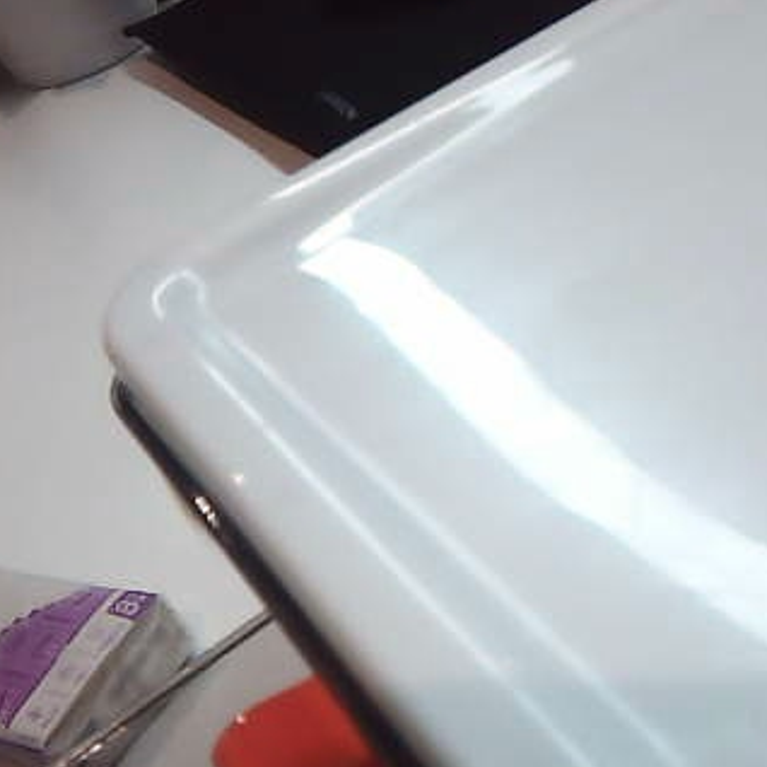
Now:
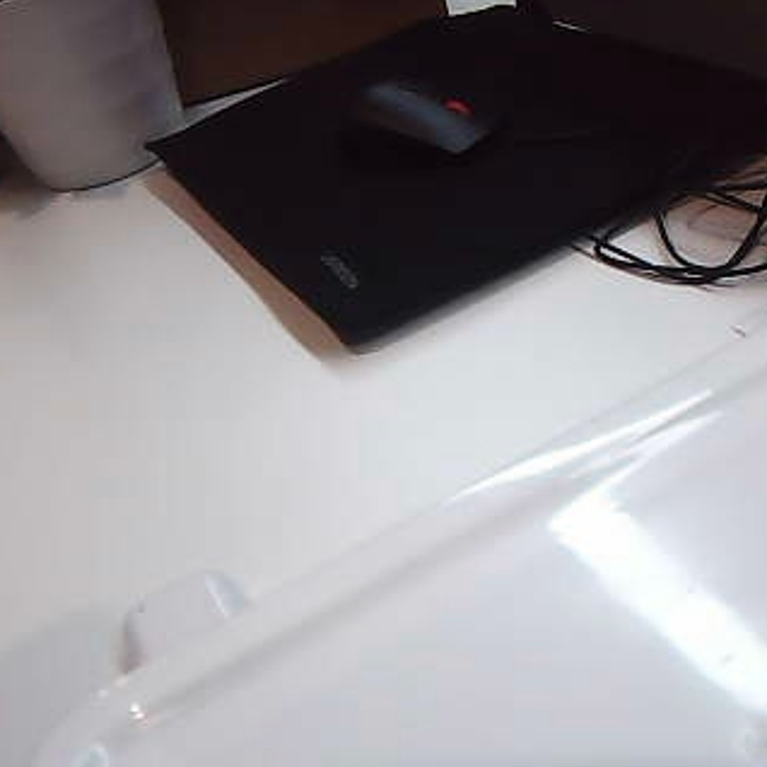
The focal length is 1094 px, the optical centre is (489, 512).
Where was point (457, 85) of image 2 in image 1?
out of view
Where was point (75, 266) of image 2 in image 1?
[66, 150]
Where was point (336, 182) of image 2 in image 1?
[324, 33]
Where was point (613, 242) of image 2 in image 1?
hidden
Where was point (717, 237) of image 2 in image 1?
hidden
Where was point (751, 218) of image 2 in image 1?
hidden
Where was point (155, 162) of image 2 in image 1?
[137, 49]
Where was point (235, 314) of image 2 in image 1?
[234, 169]
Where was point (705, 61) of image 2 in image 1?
out of view
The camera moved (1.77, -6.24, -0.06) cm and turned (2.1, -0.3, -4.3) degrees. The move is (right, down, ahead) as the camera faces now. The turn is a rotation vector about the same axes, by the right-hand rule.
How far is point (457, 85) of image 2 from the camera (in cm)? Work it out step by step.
Same point in image 1: out of view, so can't triangulate
Depth by eye ~ 67.7 cm
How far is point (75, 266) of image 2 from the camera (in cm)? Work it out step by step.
Same point in image 1: (66, 150)
Lens distortion: small
Without the rotation = (66, 150) rotated by (-2.1, 0.3, 4.3) degrees = (104, 165)
Disparity in y = 165 - 266 = -101 px
Pixels from centre = 165 - 512 = -347 px
Depth = (focal length * move down - pixels from centre * move ahead) / disparity = (1094 * (-6.24) - (-347) * (-0.06)) / (-101) = (-6826.56 - 20.82) / (-101) = -6847.38 / (-101) = 67.8 cm
